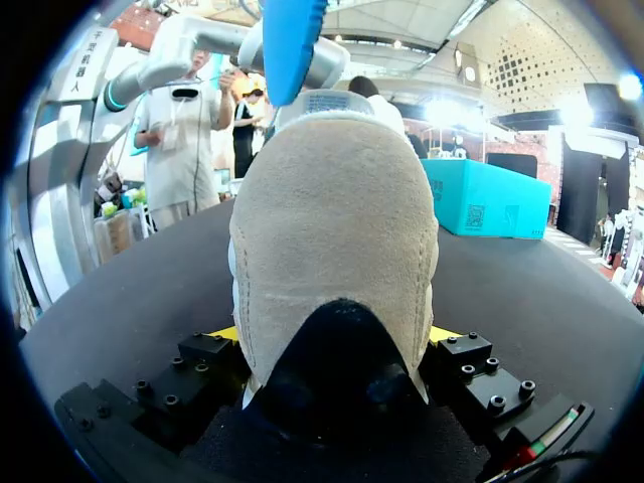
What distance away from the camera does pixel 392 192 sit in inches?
2.29

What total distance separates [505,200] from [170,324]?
0.529 metres

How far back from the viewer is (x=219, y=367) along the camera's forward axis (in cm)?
6.1

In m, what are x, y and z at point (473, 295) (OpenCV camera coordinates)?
(0.136, 0.047, 0.175)

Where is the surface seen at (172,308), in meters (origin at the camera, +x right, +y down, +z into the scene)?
(-0.151, 0.056, 0.147)

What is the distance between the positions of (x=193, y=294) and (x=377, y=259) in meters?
0.195

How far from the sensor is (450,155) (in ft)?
13.022

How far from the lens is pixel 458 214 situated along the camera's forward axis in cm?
33.5

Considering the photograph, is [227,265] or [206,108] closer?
[227,265]

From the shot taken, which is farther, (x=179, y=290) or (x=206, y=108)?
(x=206, y=108)

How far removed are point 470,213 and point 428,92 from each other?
6338 mm

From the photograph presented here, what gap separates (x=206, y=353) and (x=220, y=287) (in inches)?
5.67

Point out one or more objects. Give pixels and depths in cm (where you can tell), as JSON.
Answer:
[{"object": "shoe", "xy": [337, 252], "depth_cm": 5.8}, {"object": "insole", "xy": [292, 40]}]

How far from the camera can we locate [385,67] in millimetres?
4392

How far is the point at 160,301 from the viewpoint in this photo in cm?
15.3

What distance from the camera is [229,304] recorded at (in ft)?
0.537

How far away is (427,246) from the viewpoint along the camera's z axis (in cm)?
6.4

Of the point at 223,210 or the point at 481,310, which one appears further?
the point at 223,210
